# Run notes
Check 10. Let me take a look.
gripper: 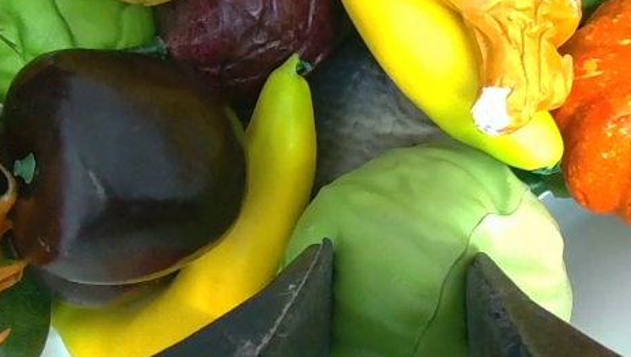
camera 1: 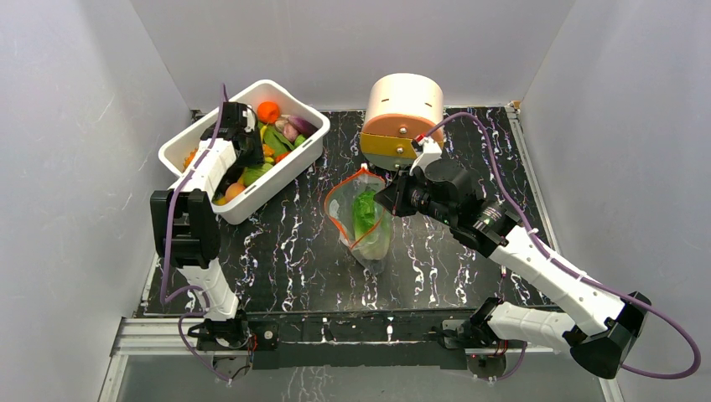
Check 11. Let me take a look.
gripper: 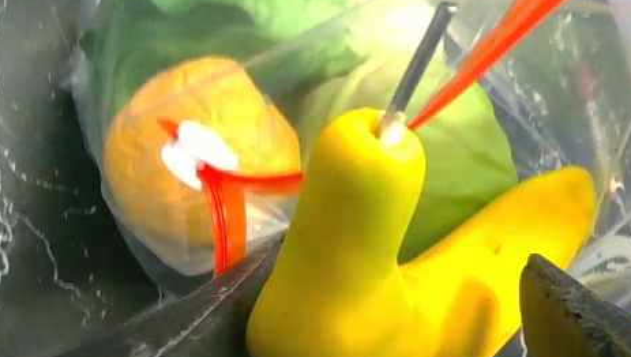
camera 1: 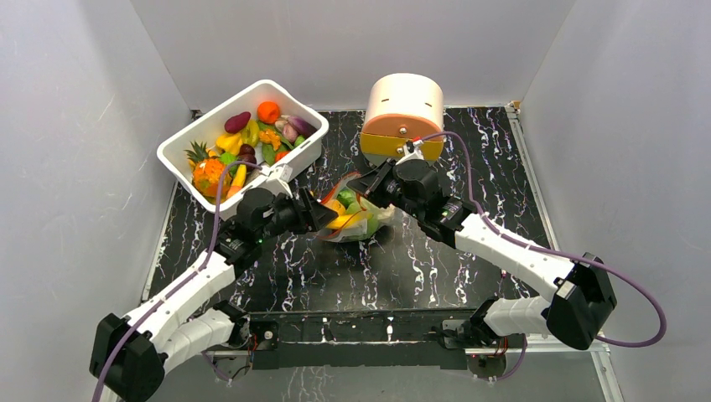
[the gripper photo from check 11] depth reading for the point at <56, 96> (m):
0.28
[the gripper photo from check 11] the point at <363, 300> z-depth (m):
0.11
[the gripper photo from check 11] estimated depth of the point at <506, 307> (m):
0.14
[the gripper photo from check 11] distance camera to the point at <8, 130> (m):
0.27
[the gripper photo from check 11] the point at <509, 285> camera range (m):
0.14
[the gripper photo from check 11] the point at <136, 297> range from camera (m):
0.29
